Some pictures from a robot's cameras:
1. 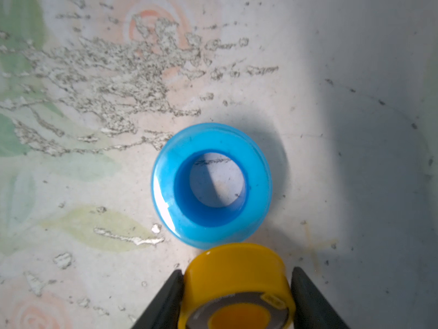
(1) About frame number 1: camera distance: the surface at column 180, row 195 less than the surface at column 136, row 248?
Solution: Yep
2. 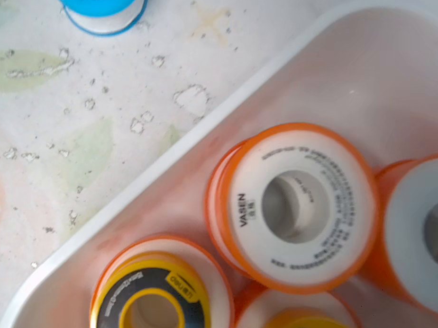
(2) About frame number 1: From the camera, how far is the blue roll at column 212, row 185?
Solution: 0.107 m
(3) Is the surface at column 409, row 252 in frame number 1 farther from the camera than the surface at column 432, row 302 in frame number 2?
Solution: Nope
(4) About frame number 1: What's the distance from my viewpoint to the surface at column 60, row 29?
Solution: 0.106 m
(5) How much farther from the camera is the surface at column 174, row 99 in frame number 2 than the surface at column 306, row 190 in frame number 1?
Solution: 0.096 m
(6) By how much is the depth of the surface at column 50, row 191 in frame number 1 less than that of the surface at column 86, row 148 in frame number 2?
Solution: 0.074 m
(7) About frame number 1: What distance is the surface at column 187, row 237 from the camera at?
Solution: 0.089 m
